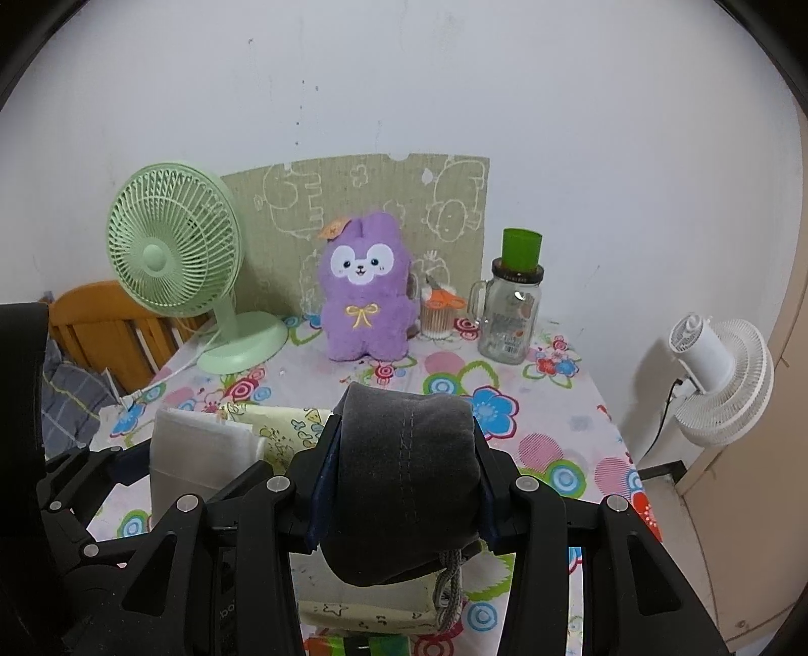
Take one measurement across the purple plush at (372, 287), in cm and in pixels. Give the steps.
Real size ≈ 12.0 cm
Edges: (323, 290), (406, 285)
Size in the image = √((406 - 323)² + (290 - 285)²) = 83 px
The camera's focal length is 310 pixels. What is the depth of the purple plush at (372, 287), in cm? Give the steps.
Distance from the camera = focal length × real size / size in the image = 310 × 12.0 / 83 = 44.8 cm
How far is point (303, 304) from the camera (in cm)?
56.5
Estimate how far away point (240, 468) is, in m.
0.129
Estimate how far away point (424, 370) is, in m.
0.430
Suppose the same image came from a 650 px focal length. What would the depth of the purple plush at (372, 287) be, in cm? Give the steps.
Distance from the camera = focal length × real size / size in the image = 650 × 12.0 / 83 = 94.0 cm
